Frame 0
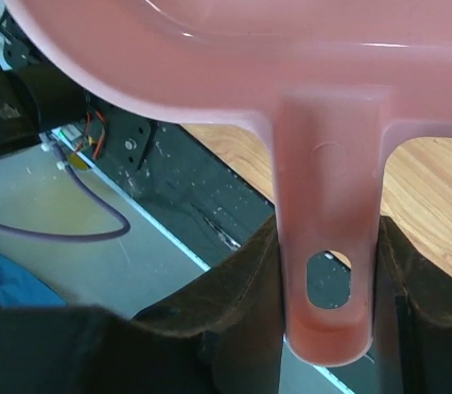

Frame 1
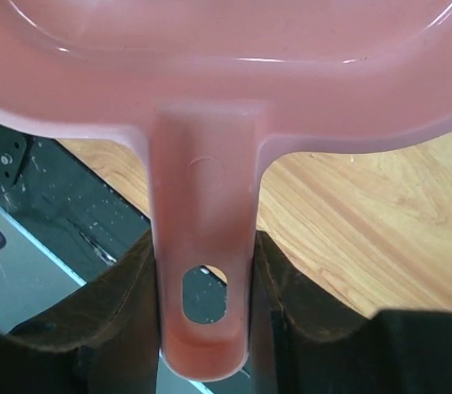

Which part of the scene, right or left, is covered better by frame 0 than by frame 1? left
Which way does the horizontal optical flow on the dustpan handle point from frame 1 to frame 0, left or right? right
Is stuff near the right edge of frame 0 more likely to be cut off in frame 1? no
